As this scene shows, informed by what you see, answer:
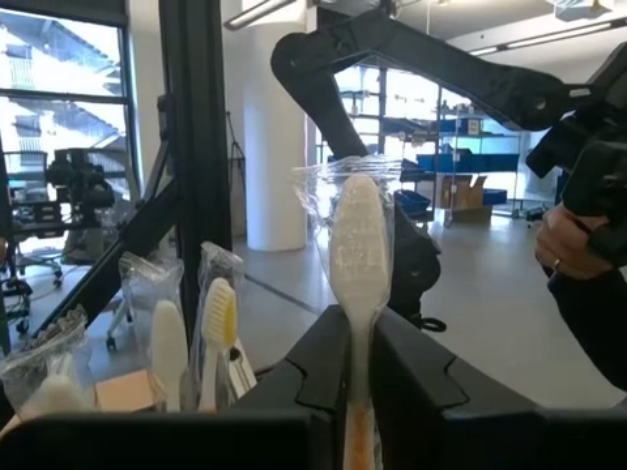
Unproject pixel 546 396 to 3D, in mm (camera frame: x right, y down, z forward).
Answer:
(1095, 757, 1946)

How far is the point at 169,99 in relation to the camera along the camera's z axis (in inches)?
11.82

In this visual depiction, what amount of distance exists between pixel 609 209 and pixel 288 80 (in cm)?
33.8

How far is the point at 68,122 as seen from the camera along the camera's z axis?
4.11 metres

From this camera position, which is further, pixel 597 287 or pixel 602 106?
pixel 597 287

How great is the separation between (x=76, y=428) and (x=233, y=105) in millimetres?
4841

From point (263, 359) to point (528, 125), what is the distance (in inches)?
81.02

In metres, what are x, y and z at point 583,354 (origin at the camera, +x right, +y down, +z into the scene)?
(1.525, 0.676, 2.339)

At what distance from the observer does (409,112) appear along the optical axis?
5320mm

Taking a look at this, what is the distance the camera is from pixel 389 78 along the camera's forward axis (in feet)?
17.05

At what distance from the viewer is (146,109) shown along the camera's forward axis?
434.7cm

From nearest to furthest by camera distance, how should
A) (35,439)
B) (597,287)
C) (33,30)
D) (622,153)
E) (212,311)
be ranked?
1. (35,439)
2. (212,311)
3. (622,153)
4. (597,287)
5. (33,30)

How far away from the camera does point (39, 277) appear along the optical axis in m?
3.58

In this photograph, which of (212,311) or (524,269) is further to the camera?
(524,269)

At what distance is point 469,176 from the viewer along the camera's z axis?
18.290 feet

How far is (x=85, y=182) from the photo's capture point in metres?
1.57

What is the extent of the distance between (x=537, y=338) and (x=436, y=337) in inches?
23.80

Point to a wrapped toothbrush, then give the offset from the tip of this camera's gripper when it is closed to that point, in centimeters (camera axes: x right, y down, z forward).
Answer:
(359, 255), offset (-0.1, -1.5, -0.9)
